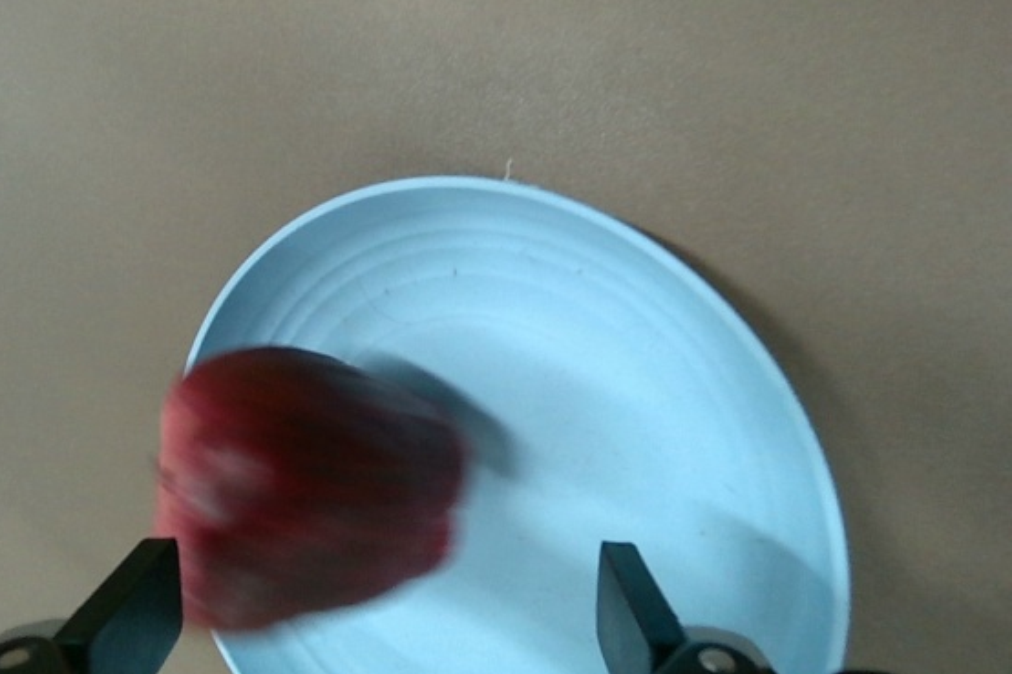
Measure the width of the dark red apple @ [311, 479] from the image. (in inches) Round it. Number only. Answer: 3
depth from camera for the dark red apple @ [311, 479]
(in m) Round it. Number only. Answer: 0.16
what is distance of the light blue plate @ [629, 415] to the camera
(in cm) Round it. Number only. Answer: 19
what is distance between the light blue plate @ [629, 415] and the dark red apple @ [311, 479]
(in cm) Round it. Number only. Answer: 9
